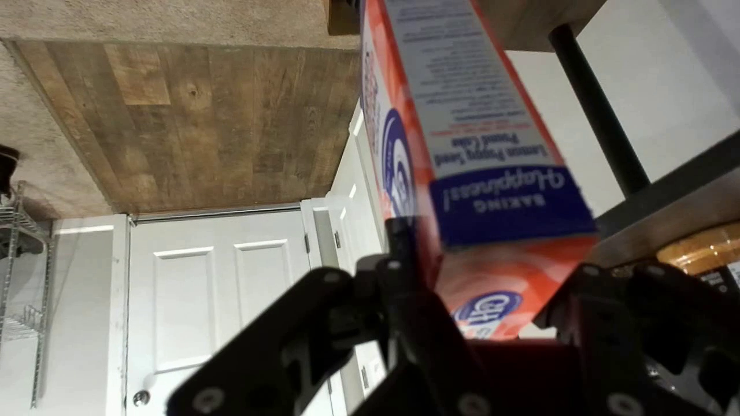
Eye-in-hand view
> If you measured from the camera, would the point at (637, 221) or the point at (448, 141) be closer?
the point at (448, 141)
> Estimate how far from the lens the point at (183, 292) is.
about 222.6 centimetres
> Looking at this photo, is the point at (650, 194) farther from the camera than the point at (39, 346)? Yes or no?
no
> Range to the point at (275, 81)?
about 160.1 centimetres
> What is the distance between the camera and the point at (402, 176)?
about 14.2 centimetres
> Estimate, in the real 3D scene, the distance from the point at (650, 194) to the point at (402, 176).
about 12.1 centimetres
